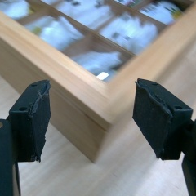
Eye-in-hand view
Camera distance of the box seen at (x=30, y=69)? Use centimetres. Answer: 14.6
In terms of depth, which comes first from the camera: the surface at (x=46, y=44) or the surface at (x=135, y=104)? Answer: surface at (x=135, y=104)
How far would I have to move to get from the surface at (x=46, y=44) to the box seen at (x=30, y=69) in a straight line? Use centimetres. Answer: 2.5
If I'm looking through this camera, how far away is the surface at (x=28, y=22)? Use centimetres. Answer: 18.7
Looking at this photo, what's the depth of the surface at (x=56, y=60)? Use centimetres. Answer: 13.7
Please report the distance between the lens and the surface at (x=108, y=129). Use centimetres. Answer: 12.0
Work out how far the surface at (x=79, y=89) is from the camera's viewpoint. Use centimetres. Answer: 12.5
